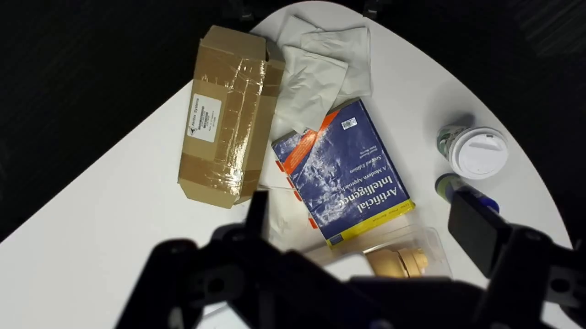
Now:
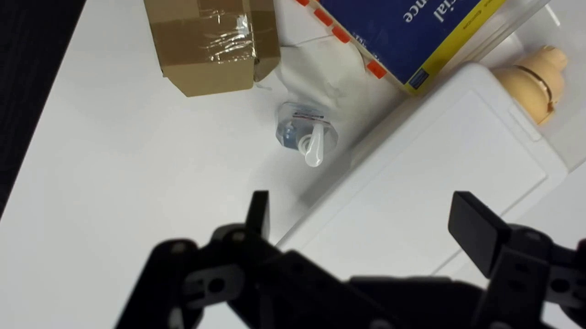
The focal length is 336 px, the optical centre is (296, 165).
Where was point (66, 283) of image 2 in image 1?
[46, 278]
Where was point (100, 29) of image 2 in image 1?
[149, 135]
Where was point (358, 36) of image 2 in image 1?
[307, 201]
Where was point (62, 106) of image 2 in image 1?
[103, 168]
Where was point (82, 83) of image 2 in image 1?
[123, 160]
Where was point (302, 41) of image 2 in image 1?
[274, 186]
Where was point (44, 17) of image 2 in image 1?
[104, 35]
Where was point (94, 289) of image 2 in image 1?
[64, 289]
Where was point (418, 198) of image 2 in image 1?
hidden
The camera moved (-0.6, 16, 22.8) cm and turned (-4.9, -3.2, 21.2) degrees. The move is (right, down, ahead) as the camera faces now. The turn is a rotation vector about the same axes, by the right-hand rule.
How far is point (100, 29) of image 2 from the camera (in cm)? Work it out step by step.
Same point in image 1: (149, 135)
Lens distortion: small
Without the rotation = (149, 135) rotated by (4.9, 3.2, -21.2) degrees = (164, 159)
Shift in y = 159 - 29 = 130 px
Pixels from centre = 159 - 165 = -6 px
Depth = (focal length · move down - pixels from centre · move ahead) / shift = (336 · 16 - (-6) · 22.8) / 130 = (5376 - (-136.8)) / 130 = 5512.8 / 130 = 42.4 cm
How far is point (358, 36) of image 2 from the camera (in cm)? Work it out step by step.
Same point in image 1: (307, 201)
Lens distortion: small
Without the rotation = (307, 201) rotated by (4.9, 3.2, -21.2) degrees = (332, 163)
Shift in y = 163 - 36 = 127 px
Pixels from centre = 163 - 165 = -2 px
Depth = (focal length · move down - pixels from centre · move ahead) / shift = (336 · 16 - (-2) · 22.8) / 127 = (5376 - (-45.6)) / 127 = 5421.6 / 127 = 42.7 cm
